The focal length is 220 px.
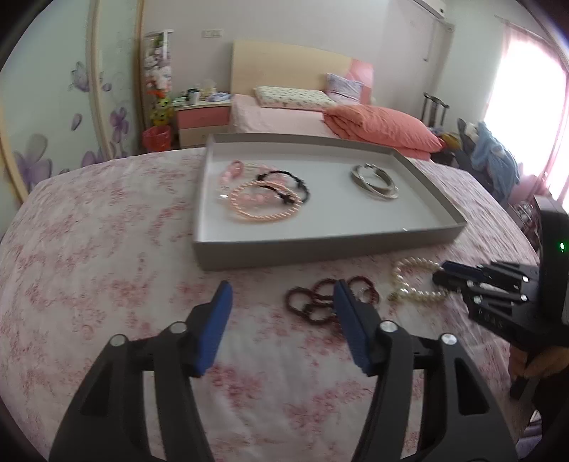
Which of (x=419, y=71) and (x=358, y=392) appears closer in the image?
(x=358, y=392)

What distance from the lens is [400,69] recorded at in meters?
1.865

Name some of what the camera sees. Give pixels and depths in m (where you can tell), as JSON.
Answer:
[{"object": "pink nightstand", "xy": [202, 120], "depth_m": 1.570}, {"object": "paler pink bead string", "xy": [233, 170]}, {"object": "shallow grey tray", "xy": [320, 248], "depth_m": 0.175}, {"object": "black bead bracelet", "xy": [288, 181]}, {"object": "bed", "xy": [284, 117], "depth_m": 1.373}, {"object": "red bin", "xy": [156, 137], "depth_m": 1.421}]

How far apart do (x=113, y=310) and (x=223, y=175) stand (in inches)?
7.41

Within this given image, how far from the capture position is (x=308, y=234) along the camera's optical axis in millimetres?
215

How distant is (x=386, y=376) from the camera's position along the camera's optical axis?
1.93 inches

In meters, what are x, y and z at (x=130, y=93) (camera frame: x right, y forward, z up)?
(-1.292, 1.217, 1.170)

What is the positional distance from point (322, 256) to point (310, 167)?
166mm

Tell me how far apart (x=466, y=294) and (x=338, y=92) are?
2230 millimetres

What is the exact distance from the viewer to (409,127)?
3.580ft

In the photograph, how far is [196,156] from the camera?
0.300 metres

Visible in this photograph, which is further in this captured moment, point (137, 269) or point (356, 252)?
point (356, 252)

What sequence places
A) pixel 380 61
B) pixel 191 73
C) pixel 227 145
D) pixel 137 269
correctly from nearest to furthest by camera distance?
pixel 137 269, pixel 227 145, pixel 191 73, pixel 380 61

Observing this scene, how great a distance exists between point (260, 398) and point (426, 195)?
348 mm

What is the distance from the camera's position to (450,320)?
0.519 feet

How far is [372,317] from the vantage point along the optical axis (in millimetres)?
79

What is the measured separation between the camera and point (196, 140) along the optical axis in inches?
66.47

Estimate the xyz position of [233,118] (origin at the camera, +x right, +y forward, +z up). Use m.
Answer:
(-0.382, 1.468, 0.859)
